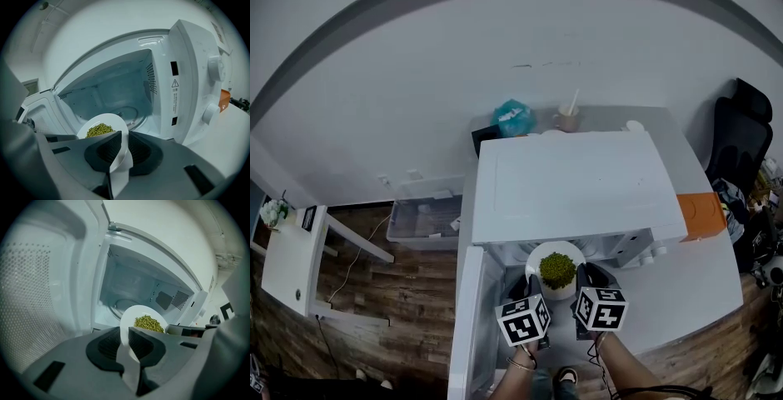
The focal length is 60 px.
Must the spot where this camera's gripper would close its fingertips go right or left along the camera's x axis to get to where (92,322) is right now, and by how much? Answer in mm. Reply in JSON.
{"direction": "left", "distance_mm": 91}

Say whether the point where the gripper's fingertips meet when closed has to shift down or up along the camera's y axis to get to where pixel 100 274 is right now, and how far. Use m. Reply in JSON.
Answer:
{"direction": "up", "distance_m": 0.097}

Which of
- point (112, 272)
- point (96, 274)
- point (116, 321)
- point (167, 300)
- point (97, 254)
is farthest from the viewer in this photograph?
point (112, 272)

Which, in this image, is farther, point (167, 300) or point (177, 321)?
point (167, 300)

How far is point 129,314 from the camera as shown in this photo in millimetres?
138

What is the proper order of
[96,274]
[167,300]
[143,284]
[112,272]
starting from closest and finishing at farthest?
[96,274], [167,300], [112,272], [143,284]

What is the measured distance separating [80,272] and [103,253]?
5.3 centimetres

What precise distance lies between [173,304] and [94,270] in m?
0.297

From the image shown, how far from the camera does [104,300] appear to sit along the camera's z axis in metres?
0.247

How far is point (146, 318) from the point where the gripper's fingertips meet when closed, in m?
0.060

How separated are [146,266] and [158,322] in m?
0.221

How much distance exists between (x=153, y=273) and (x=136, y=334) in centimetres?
29.9

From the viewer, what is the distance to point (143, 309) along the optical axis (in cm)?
15.6

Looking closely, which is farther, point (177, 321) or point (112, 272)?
point (112, 272)

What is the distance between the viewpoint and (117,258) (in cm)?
16.9

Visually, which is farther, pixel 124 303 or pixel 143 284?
pixel 143 284

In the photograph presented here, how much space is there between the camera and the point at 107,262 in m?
0.107

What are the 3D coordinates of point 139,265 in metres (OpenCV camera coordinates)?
(0.070, -0.157, 0.254)

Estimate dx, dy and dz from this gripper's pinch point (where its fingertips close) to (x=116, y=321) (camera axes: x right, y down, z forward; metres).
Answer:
(-0.033, 0.012, 0.061)

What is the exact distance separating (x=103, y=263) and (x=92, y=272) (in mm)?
27

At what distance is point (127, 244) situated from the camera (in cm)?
7.5

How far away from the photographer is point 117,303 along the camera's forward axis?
27.0cm

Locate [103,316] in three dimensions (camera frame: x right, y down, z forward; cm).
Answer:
(-6.3, 5.1, 16.9)

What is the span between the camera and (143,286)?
14.81 inches

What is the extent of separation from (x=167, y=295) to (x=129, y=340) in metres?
0.274

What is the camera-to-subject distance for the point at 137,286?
37.7cm

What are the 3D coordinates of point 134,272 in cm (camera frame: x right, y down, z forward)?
(5.8, -16.1, 33.2)
